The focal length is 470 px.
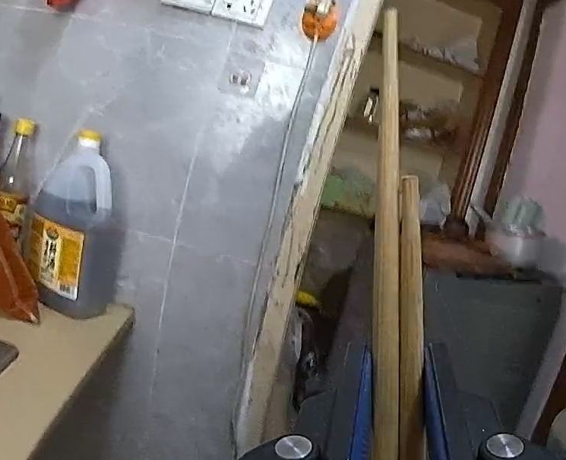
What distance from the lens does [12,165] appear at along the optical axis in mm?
653

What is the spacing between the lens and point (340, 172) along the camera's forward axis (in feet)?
6.679

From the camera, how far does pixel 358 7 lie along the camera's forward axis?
0.669 m

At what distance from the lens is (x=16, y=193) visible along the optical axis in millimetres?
647

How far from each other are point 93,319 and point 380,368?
606mm

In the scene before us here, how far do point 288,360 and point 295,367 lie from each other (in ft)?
0.195

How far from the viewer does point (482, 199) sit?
188.0cm

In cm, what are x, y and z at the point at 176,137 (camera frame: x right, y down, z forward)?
(-16.3, -13.6, 68.2)

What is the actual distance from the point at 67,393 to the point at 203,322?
307 millimetres

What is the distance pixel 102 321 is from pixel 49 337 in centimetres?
10.7

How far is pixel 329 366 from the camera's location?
5.356ft

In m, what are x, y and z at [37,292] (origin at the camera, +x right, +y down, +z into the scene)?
(-0.342, 0.081, 0.575)

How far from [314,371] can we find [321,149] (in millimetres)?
1234

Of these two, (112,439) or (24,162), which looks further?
(112,439)

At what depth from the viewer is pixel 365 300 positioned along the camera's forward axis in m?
1.407

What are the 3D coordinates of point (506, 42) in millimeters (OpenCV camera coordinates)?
(980, -877, 1844)

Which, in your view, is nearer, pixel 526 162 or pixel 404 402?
pixel 404 402

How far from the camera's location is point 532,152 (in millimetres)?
1597

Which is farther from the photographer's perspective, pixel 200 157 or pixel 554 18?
pixel 554 18

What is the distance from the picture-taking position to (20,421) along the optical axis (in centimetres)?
36.6

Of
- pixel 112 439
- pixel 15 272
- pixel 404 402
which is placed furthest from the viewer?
pixel 112 439

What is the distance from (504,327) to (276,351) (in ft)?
2.432

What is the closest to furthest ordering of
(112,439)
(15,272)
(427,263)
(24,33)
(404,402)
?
(404,402)
(15,272)
(24,33)
(112,439)
(427,263)
